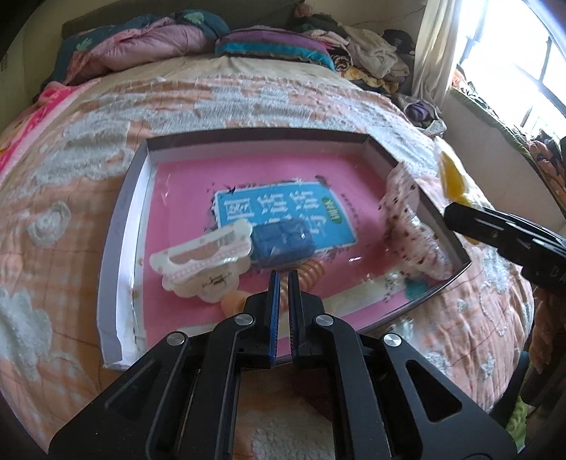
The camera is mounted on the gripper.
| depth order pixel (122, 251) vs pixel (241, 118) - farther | pixel (241, 118) |
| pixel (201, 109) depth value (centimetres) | 32.3 |
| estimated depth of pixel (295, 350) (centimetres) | 6.6 |
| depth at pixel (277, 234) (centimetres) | 15.5 |
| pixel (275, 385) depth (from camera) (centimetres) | 11.2 |
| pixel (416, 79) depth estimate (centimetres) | 118.6 |
